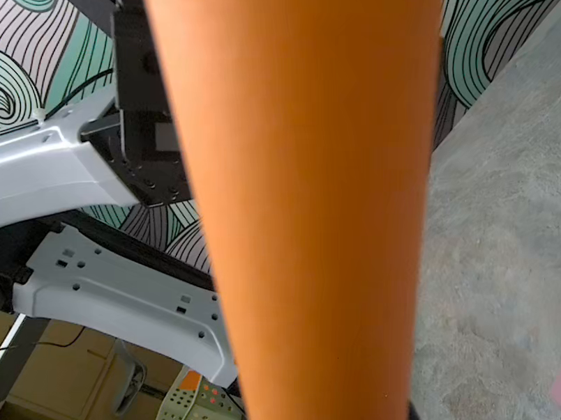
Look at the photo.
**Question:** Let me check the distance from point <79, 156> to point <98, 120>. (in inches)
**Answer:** 0.9 inches

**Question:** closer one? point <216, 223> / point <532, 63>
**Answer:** Point <216, 223>

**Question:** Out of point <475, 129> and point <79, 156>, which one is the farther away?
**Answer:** Point <475, 129>

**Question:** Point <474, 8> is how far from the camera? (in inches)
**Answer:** 22.4 inches

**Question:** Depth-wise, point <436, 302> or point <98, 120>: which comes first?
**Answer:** Point <98, 120>

